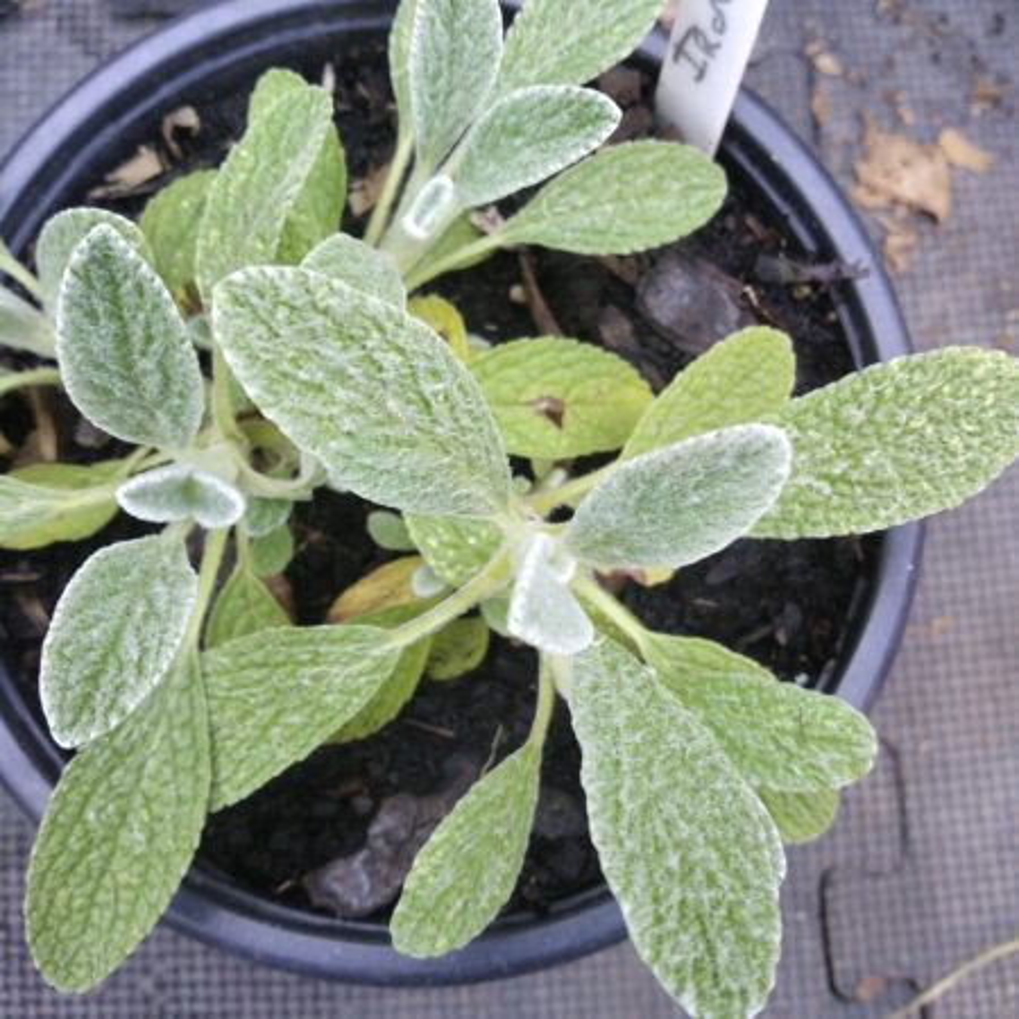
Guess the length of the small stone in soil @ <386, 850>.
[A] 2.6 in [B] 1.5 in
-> [B] 1.5 in
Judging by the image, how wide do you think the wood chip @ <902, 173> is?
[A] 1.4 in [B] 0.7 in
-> [B] 0.7 in
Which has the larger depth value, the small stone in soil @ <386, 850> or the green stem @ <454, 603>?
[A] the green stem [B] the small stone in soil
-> [B] the small stone in soil
